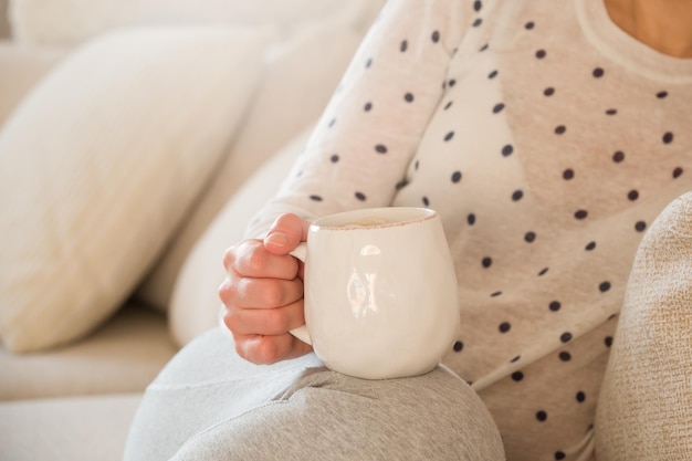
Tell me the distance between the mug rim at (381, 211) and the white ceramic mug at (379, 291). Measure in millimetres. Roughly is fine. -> 70
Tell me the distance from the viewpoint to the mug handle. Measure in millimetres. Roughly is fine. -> 744
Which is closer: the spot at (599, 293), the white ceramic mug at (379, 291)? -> white ceramic mug at (379, 291)
